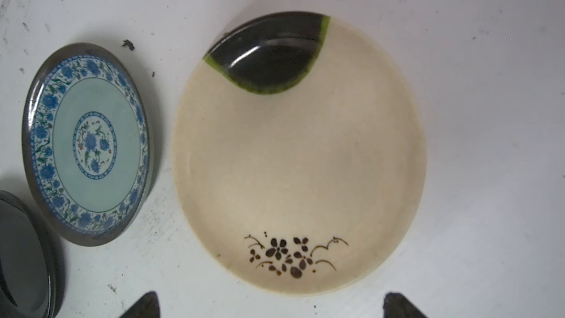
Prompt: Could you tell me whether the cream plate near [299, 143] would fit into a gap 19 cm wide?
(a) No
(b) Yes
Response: b

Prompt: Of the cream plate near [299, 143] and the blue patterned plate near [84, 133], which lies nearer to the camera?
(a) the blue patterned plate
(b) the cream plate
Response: b

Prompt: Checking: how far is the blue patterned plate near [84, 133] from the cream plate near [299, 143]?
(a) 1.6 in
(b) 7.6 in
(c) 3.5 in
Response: b

